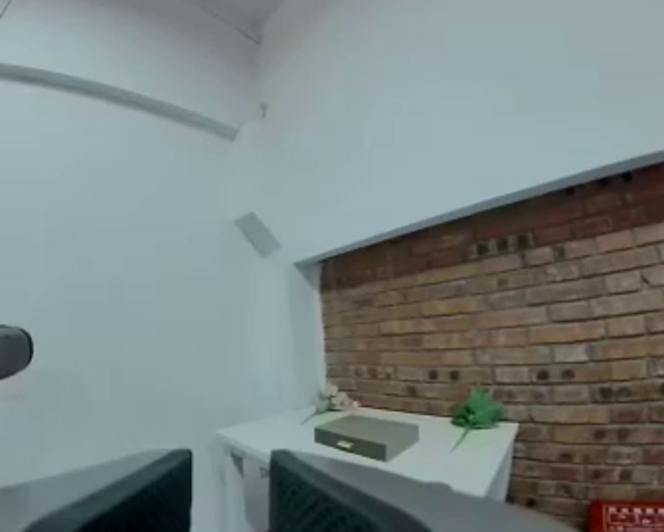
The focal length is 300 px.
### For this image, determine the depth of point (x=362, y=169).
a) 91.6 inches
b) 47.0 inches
b)

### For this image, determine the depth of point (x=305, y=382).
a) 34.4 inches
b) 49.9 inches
b)

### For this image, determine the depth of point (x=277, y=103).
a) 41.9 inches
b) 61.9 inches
b)

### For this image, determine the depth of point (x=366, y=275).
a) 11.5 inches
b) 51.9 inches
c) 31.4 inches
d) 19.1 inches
b)

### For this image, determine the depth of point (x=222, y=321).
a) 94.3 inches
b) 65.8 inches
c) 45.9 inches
c)

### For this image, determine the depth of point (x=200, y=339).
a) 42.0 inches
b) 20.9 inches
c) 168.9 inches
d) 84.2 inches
a)

